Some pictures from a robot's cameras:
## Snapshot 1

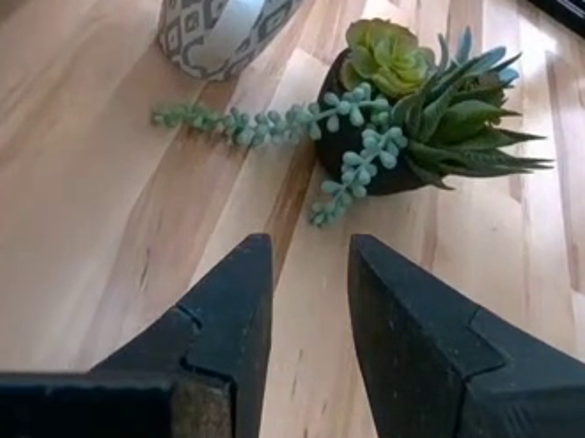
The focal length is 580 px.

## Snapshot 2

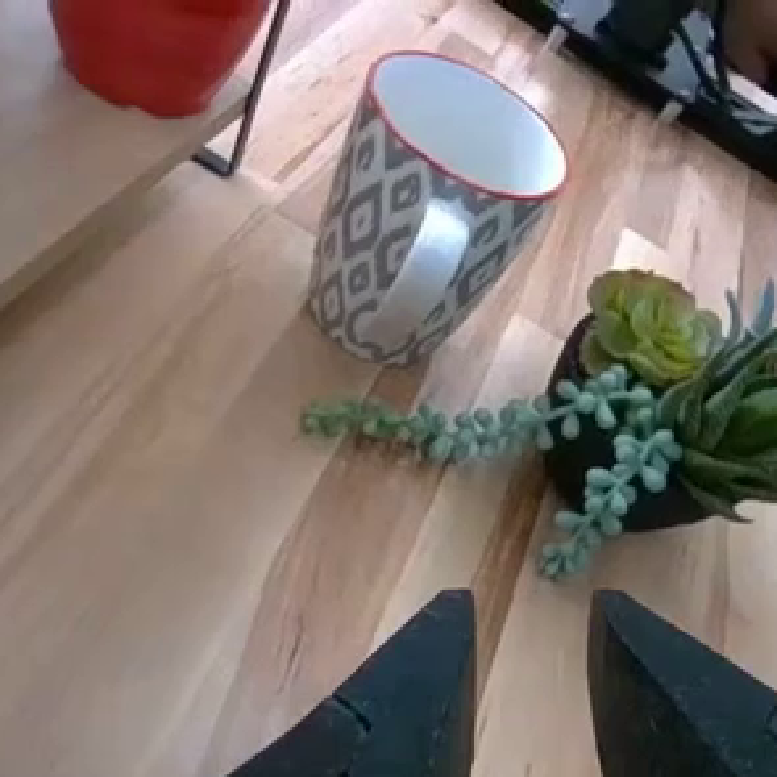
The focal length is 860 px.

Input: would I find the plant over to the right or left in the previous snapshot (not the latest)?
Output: right
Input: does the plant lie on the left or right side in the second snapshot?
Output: right
